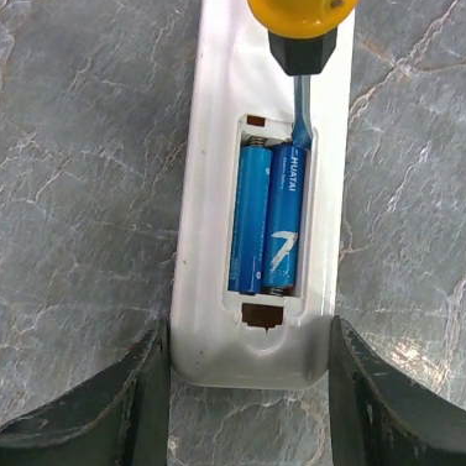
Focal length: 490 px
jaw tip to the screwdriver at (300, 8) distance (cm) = 9.5
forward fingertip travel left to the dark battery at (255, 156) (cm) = 3.4
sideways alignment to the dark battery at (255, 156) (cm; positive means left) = -0.1
